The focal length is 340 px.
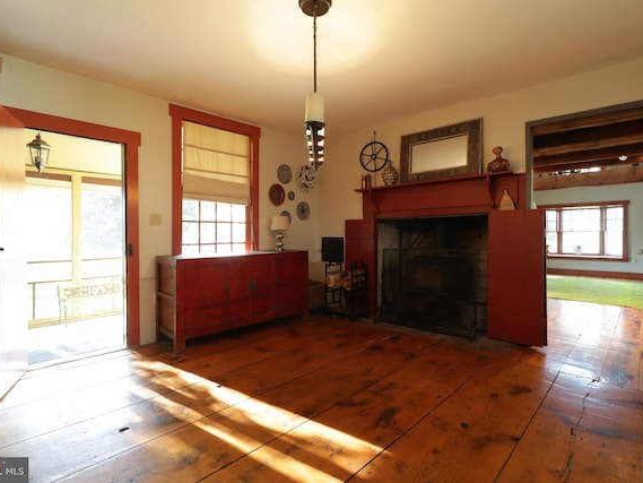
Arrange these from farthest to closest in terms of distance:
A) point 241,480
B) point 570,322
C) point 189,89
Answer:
1. point 570,322
2. point 189,89
3. point 241,480

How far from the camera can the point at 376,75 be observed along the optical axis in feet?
10.2

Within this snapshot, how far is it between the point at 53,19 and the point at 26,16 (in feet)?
0.50

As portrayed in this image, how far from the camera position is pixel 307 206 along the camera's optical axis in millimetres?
5101

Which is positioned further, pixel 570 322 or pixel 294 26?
pixel 570 322

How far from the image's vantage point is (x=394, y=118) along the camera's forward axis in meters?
4.35

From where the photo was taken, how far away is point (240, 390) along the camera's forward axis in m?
2.44

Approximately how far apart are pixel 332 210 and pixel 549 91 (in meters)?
2.87

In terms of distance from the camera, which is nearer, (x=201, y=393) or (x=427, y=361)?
(x=201, y=393)

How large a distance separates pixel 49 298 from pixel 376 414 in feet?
15.8

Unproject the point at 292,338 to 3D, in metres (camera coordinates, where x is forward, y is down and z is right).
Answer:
(3.64, 1.05, -0.32)

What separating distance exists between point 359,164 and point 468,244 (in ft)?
5.94

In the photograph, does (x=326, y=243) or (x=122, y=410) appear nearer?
(x=122, y=410)

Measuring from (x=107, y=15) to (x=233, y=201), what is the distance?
2.28 m

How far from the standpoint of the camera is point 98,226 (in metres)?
5.17

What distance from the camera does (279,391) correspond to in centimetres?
242

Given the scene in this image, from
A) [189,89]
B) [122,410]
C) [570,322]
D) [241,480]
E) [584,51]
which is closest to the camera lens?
[241,480]

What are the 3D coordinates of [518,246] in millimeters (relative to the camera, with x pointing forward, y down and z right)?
(3472, 45, 1985)

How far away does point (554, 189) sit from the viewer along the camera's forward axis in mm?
9983

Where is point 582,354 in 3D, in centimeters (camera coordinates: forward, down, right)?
(322, 105, 243)

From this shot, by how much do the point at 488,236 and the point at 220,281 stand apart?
289 cm

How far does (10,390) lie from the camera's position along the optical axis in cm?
240

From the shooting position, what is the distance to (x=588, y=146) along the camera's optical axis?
15.2 ft
